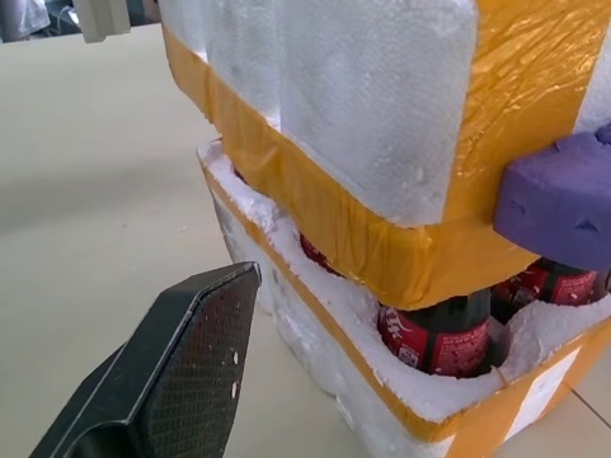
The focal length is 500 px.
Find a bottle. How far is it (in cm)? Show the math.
Position in the image: (441, 338)
Edge pixels: (380, 333), (488, 333)
Size in pixels = 488 - 380 = 108 px
Physical size ≈ 5.0 cm
Distance = focal length · physical size / size in pixels = 500 · 5.0 / 108 = 23.1 cm
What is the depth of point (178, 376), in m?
0.066
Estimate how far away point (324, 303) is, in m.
0.247
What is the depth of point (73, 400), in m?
0.061
